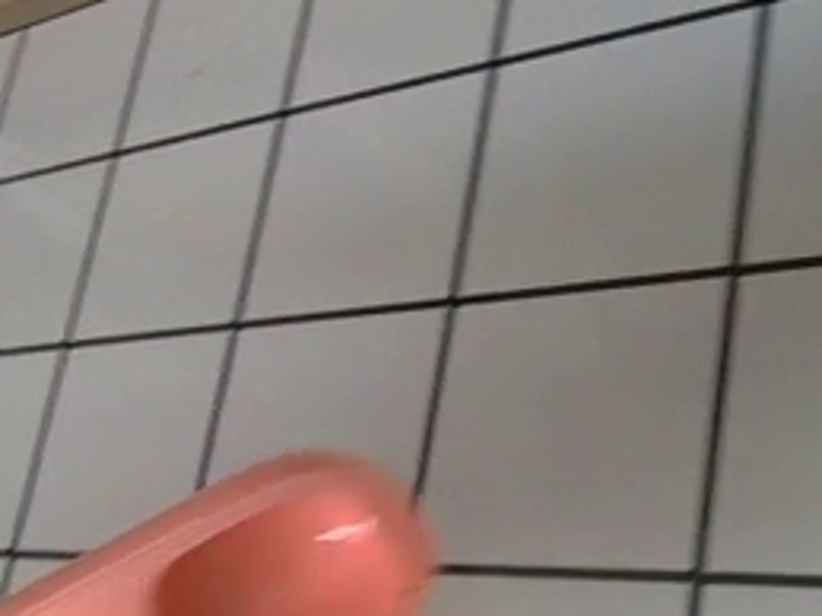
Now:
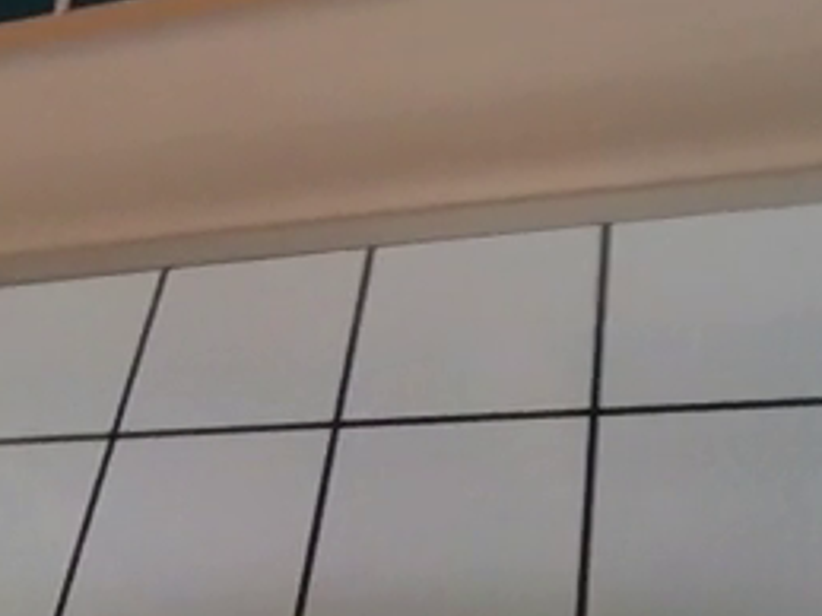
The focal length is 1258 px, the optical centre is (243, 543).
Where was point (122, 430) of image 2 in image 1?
[503, 55]
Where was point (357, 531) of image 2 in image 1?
[804, 124]
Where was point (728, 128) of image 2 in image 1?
out of view
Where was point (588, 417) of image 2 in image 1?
out of view
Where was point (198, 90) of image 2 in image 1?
out of view
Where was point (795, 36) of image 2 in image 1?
out of view
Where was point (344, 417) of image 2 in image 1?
out of view
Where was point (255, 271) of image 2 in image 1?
out of view
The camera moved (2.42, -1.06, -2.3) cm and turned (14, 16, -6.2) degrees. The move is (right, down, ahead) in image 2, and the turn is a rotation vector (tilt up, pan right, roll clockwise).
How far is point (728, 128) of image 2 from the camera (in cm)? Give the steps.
Match in image 1: out of view, so can't triangulate
Depth by eye ≈ 50.9 cm
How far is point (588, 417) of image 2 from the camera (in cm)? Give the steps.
Match in image 1: out of view, so can't triangulate
Depth by eye ≈ 46.2 cm
